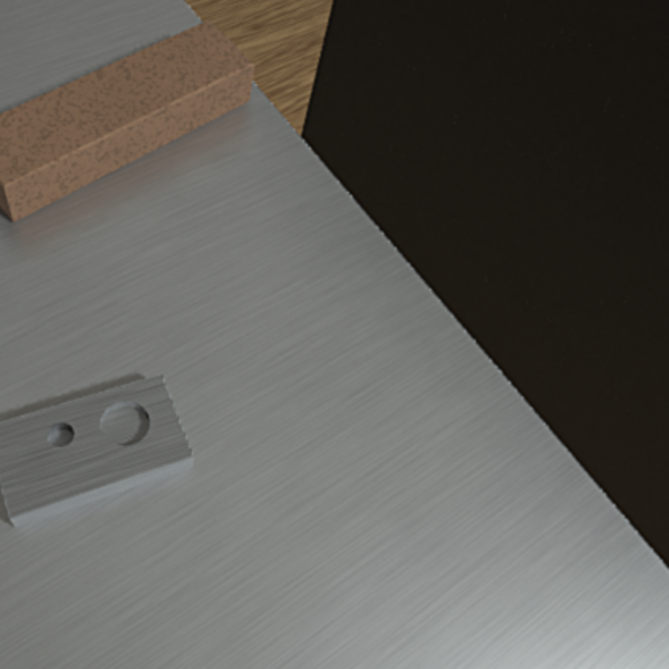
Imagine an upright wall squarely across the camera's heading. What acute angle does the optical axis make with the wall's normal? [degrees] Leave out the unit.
58
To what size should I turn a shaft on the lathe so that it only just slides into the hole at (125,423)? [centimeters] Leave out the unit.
1.7
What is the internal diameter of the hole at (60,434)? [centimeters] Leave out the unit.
0.9
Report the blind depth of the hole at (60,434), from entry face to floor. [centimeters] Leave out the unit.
0.7
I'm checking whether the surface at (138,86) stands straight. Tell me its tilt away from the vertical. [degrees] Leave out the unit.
90
